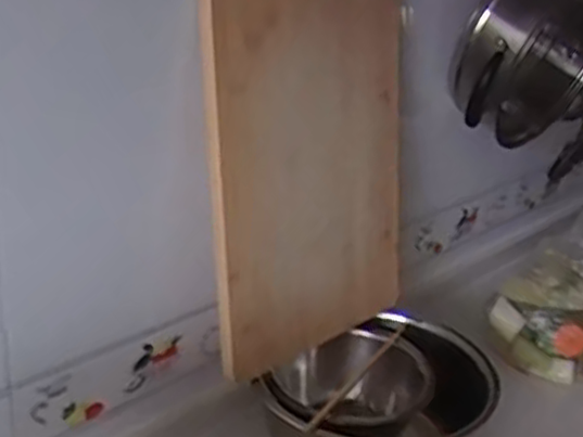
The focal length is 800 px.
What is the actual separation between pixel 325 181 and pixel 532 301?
41.7 centimetres

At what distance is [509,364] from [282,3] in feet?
2.038

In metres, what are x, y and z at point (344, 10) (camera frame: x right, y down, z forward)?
(0.056, -0.221, 0.849)

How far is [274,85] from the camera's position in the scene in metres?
0.790

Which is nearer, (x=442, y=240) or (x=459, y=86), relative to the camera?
(x=459, y=86)

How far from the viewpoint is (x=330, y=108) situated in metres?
0.858

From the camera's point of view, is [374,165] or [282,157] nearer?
[282,157]

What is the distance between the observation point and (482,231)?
1.400 m

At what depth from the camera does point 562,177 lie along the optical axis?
159.2 cm

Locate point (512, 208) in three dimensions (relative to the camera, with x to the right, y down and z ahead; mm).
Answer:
(412, -18, 1477)

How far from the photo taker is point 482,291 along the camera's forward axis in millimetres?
1359

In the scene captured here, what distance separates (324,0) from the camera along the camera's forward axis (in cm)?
82.5

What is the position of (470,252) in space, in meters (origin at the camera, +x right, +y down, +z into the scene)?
(0.310, 0.058, 1.375)

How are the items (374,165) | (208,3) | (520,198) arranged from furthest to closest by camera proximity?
(520,198)
(374,165)
(208,3)

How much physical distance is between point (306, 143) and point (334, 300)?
0.204 meters

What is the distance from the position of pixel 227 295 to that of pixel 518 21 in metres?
0.534

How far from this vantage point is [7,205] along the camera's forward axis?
0.668m

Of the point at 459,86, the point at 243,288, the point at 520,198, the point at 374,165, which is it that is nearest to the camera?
the point at 243,288

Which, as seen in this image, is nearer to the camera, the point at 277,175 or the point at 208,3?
the point at 208,3

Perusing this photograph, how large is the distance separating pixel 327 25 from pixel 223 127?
173 millimetres

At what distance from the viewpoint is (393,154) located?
968 millimetres

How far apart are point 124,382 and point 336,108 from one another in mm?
358

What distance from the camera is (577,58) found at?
3.732 ft
